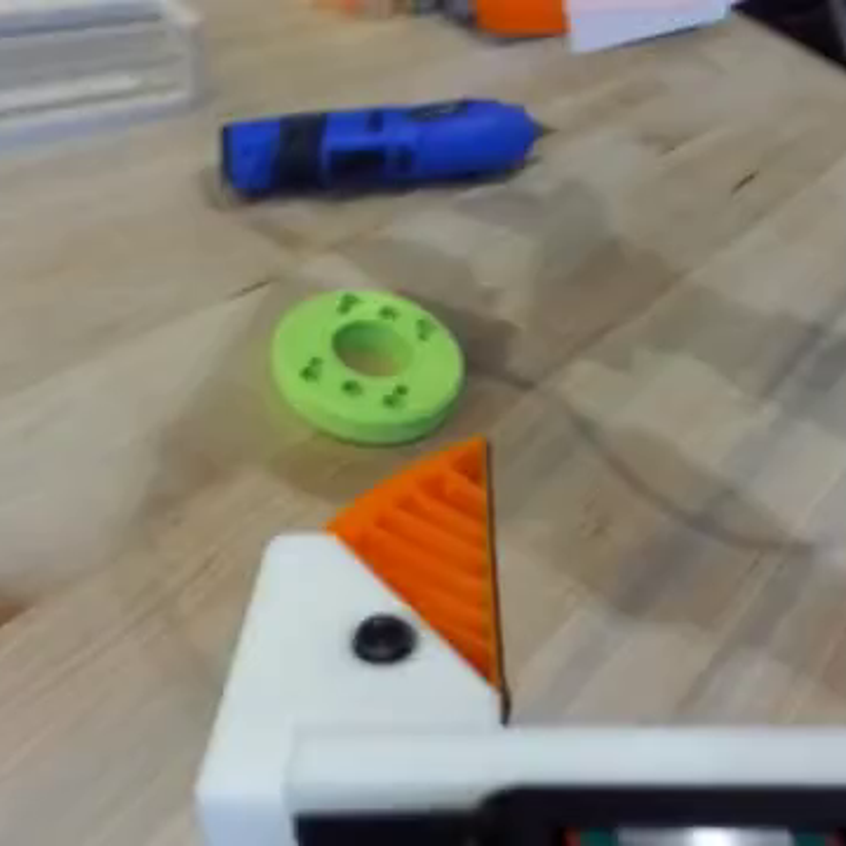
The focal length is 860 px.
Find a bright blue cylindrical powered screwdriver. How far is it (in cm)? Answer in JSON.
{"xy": [379, 144], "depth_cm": 49.3}
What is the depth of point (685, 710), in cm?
33.9
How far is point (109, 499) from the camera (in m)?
0.333
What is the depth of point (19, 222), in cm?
42.2
